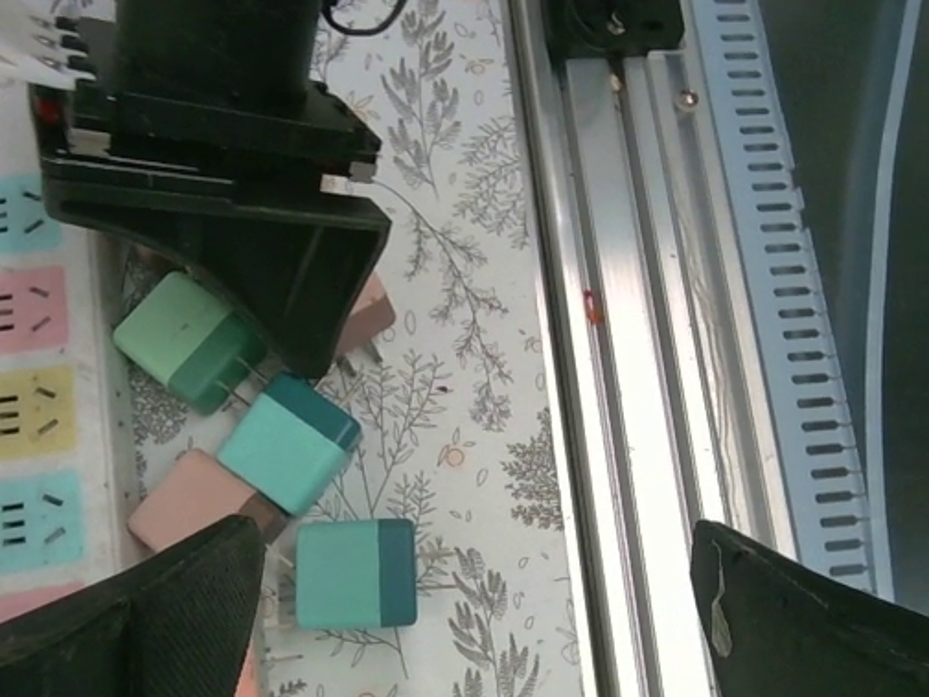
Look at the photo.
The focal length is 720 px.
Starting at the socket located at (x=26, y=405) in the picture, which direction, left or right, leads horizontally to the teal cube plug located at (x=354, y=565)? right
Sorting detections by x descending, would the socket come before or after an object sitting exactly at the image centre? after
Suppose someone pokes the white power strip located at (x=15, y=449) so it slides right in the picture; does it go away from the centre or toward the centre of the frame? toward the centre
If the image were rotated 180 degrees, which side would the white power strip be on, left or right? right
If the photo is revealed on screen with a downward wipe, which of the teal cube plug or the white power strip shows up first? the white power strip
